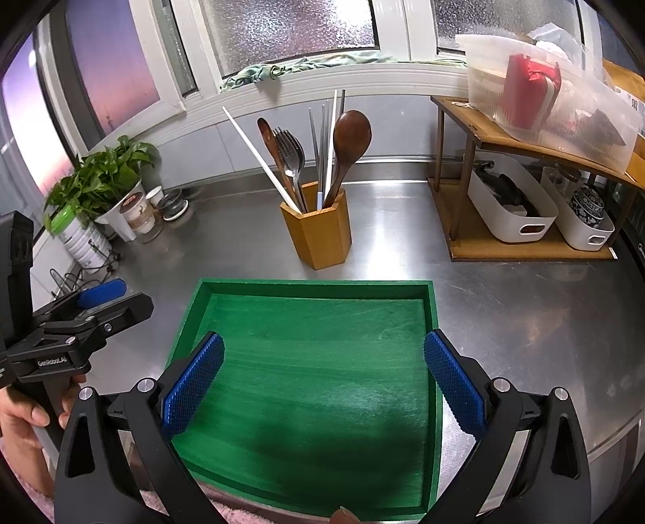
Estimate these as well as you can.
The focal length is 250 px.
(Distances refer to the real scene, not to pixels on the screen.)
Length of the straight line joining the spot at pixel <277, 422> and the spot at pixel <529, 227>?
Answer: 0.45 metres
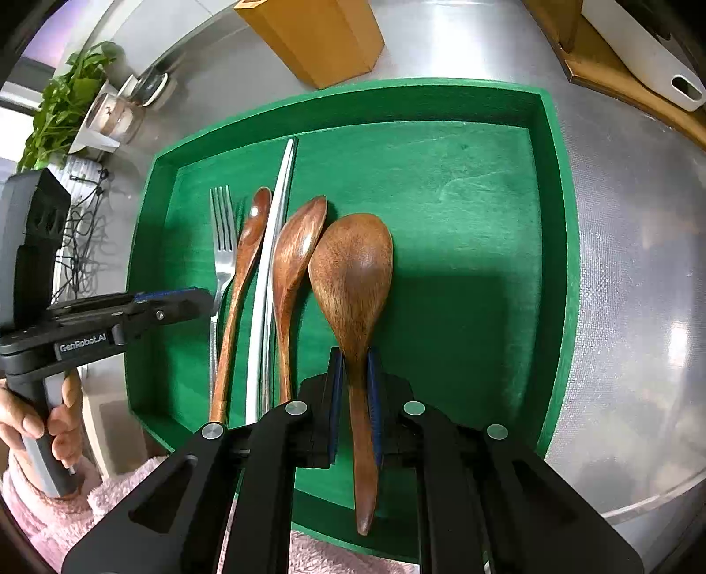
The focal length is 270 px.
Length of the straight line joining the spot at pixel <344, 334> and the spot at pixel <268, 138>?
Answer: 0.16 metres
